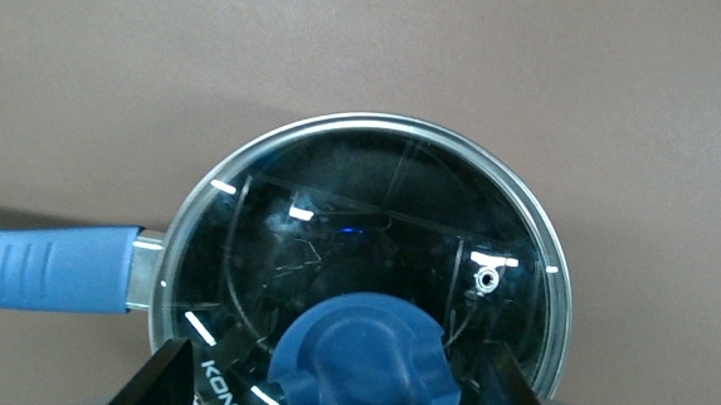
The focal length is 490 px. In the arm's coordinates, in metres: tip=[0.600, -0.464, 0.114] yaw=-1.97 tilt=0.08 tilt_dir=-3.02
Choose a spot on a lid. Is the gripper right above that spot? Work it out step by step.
Lid: at (335, 205)
Where the gripper would land: (338, 350)
Error right in the picture ≈ -0.001 m
Error up in the picture ≈ 0.040 m
Picture right, in the arm's axes = (cos(yaw), sin(yaw)) = (cos(-1.97), sin(-1.97)) = (-0.389, -0.921)
Picture up, in the arm's axes = (-sin(yaw), cos(yaw)) = (0.921, -0.389)
Move = error right * picture right + error up * picture up = -0.001 * (-0.389, -0.921) + 0.040 * (0.921, -0.389) = (0.037, -0.015) m
Target = tip + move = (0.600, -0.464) + (0.037, -0.015) = (0.637, -0.479) m
Length of the move = sqrt(0.037^2 + (-0.015)^2) = 0.040 m
Lined up (within 0.02 m)? 0.040 >= 0.02, so no
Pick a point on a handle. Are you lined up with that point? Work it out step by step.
Handle: at (50, 268)
Where the gripper would land: (338, 350)
Error right in the picture ≈ -0.117 m
Error up in the picture ≈ 0.018 m
Picture right, in the arm's axes = (cos(yaw), sin(yaw)) = (cos(-1.97), sin(-1.97)) = (-0.389, -0.921)
Picture up, in the arm's axes = (-sin(yaw), cos(yaw)) = (0.921, -0.389)
Move = error right * picture right + error up * picture up = -0.117 * (-0.389, -0.921) + 0.018 * (0.921, -0.389) = (0.062, 0.101) m
Target = tip + move = (0.600, -0.464) + (0.062, 0.101) = (0.662, -0.363) m
Length of the move = sqrt(0.062^2 + 0.101^2) = 0.119 m
Lined up (within 0.02 m)? 0.119 >= 0.02, so no
